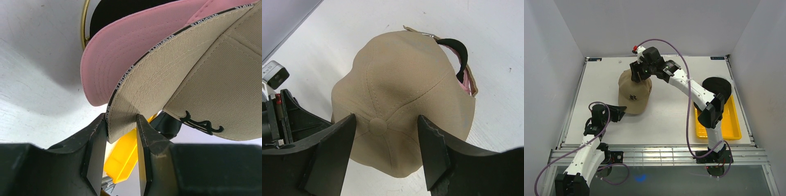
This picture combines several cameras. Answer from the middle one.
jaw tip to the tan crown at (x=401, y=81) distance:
0.04 metres
